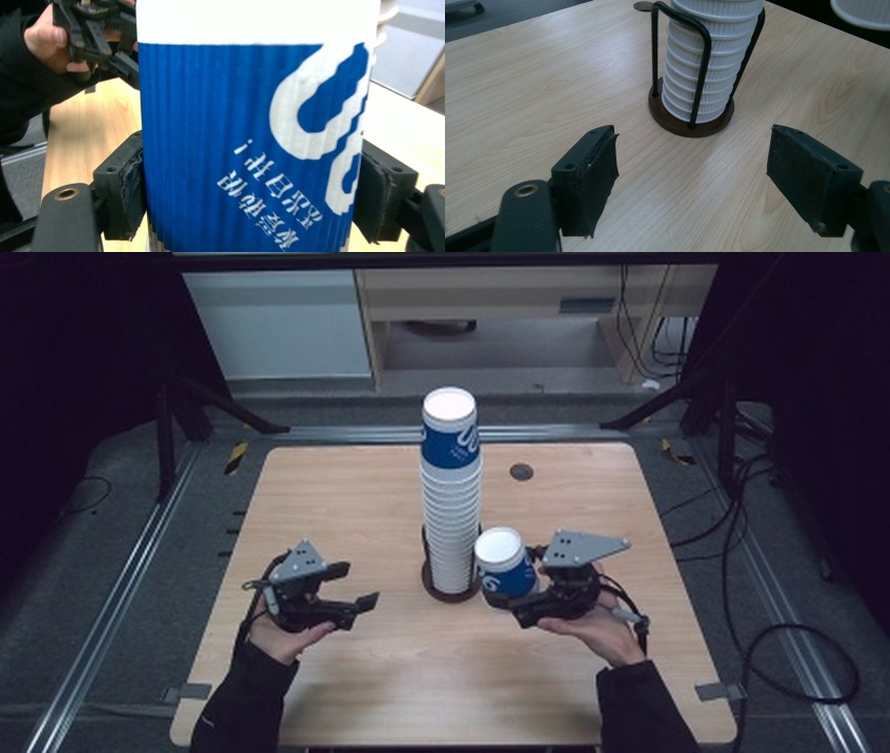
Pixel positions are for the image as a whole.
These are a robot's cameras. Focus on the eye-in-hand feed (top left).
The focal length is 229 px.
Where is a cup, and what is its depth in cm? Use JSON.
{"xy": [251, 137], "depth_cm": 5.0}
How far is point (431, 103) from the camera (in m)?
1.420
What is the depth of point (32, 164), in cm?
109.0
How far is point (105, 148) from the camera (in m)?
0.344
